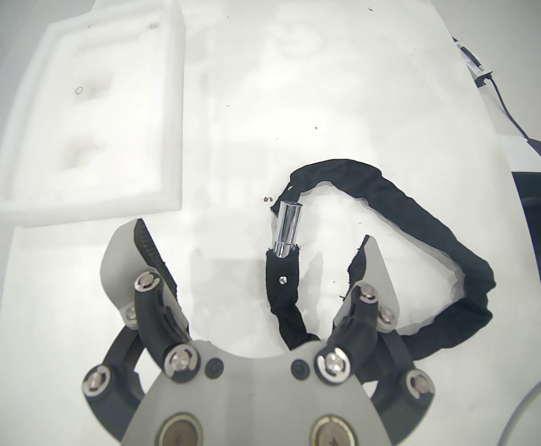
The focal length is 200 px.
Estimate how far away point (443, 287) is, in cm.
18.5
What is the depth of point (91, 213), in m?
0.197
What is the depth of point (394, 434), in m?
0.052
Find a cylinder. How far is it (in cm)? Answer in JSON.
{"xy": [290, 209], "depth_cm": 16.2}
